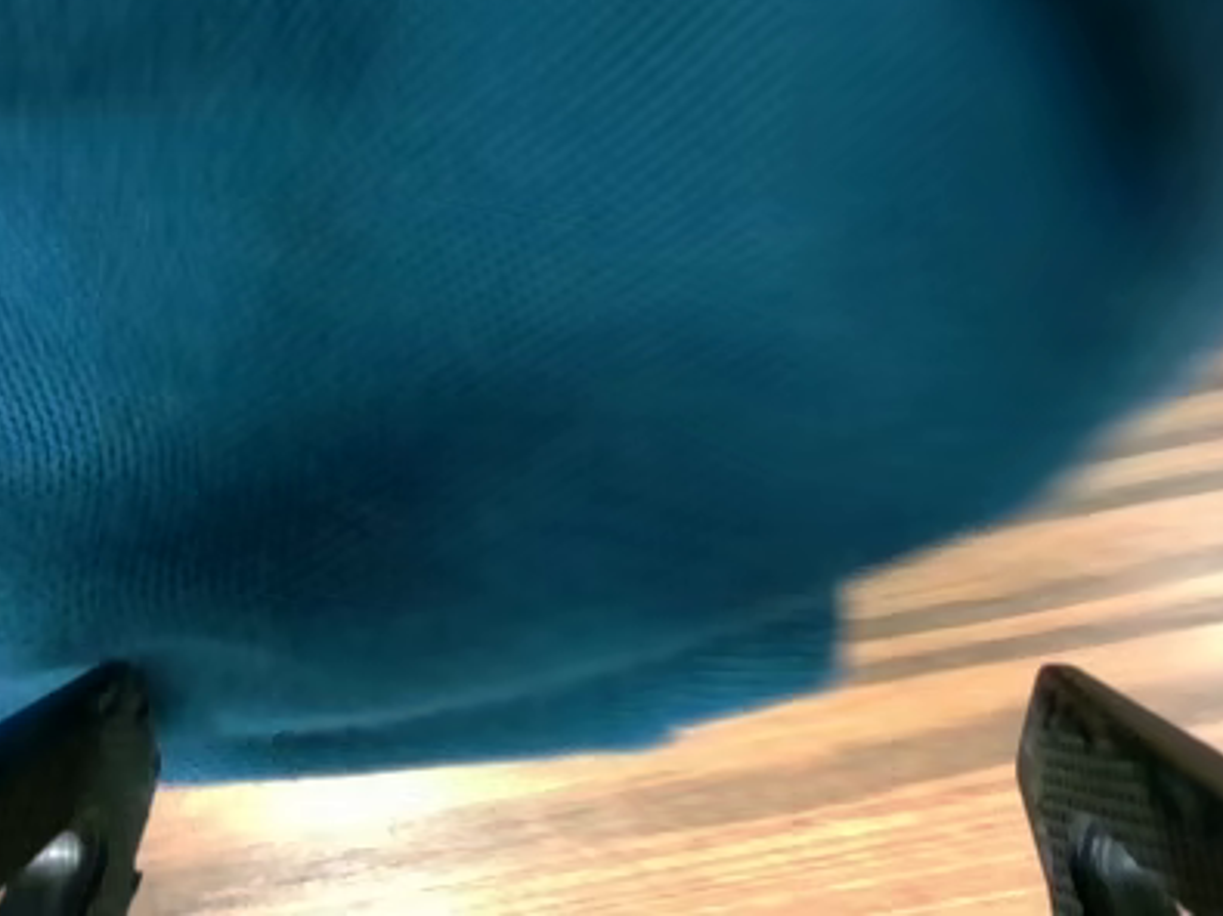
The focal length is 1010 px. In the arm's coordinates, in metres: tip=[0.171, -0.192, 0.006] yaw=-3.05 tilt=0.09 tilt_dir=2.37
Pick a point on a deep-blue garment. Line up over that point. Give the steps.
Deep-blue garment: pixel (385, 236)
Going straight down, the gripper lands at: (577, 579)
Offset right in the picture ≈ -0.017 m
Offset up in the picture ≈ 0.041 m
Picture right, in the arm's axes = (cos(yaw), sin(yaw)) = (cos(-3.05), sin(-3.05)) = (-0.996, -0.091)
Picture up, in the arm's axes = (-sin(yaw), cos(yaw)) = (0.091, -0.996)
Move = offset right × picture right + offset up × picture up = -0.017 × (-0.996, -0.091) + 0.041 × (0.091, -0.996) = (0.021, -0.039) m
Goal = tip + move = (0.171, -0.192) + (0.021, -0.039) = (0.192, -0.231) m
Distance to move = √(0.021² + (-0.039)²) = 0.044 m
Lined up before the move (within 0.02 m)? 0.044 ≥ 0.02, so no
